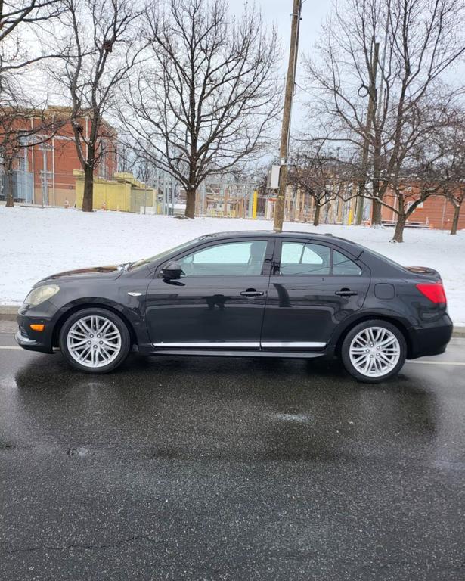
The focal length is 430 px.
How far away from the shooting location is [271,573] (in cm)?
204

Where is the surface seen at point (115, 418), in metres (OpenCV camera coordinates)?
(-0.99, 1.08, 3.60)

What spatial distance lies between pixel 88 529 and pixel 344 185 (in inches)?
766

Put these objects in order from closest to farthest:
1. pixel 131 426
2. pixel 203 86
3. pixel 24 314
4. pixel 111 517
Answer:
pixel 111 517
pixel 131 426
pixel 24 314
pixel 203 86

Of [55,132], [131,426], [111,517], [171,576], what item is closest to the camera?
[171,576]

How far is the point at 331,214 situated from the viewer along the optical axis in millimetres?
57594

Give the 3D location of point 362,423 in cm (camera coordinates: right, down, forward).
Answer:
(112, 114, 367)

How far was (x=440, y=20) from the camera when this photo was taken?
21.3m

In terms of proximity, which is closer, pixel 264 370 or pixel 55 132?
pixel 264 370

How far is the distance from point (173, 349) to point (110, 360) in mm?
694

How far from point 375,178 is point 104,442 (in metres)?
16.2

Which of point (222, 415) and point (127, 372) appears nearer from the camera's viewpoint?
point (222, 415)

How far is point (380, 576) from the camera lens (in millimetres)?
2039

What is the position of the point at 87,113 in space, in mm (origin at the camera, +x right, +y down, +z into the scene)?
(-6421, -7808, 18828)

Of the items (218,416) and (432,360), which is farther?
(432,360)

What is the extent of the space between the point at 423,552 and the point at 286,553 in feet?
2.32

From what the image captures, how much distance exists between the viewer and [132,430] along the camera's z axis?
342 cm

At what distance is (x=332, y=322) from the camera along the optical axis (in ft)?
14.8

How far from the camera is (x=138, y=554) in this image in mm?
2119

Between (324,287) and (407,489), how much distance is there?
2.24 meters

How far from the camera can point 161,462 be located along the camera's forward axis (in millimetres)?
2957

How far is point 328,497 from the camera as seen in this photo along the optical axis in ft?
8.64

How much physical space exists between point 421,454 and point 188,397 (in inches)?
80.8
